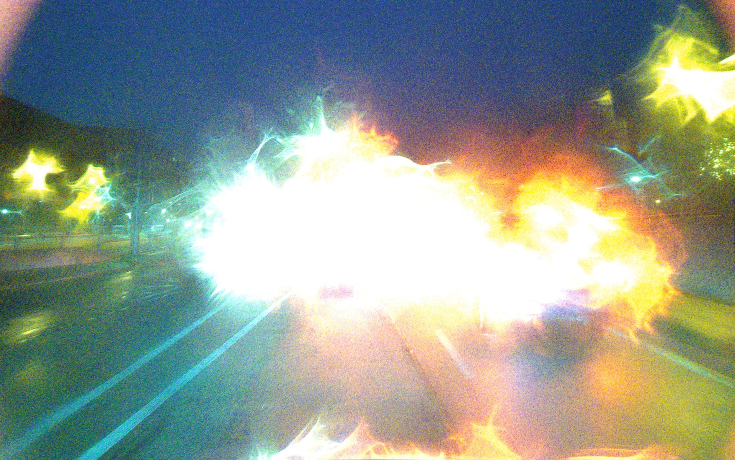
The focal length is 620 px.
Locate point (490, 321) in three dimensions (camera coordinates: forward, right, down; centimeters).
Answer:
(882, 168, 129)

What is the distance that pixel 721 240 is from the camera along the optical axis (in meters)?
13.0

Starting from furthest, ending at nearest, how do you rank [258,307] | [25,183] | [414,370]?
[25,183]
[258,307]
[414,370]

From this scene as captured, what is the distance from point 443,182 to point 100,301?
51.4 m

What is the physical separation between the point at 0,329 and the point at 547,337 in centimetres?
769

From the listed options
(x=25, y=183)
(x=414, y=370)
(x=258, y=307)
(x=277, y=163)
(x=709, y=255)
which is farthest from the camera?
(x=25, y=183)

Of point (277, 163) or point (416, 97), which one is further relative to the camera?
point (416, 97)

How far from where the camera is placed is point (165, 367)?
6785mm

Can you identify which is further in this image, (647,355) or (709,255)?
(709,255)

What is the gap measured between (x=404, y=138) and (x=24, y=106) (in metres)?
37.9

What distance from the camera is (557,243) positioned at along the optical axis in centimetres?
811

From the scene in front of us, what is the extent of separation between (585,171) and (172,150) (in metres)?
40.5

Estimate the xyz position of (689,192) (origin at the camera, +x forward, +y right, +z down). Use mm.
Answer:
(14756, 7537, -764)

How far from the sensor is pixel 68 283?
1634cm

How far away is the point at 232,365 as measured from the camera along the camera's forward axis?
6.92m

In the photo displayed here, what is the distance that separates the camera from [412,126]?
61.4 m

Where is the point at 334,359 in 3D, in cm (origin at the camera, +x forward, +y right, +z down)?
(728, -46, 149)

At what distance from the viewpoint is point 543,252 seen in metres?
8.12

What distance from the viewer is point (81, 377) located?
6312 mm

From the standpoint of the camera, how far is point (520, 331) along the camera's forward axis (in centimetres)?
810

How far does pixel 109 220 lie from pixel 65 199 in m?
15.2

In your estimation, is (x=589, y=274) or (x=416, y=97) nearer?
(x=589, y=274)

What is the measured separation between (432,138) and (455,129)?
2.43m
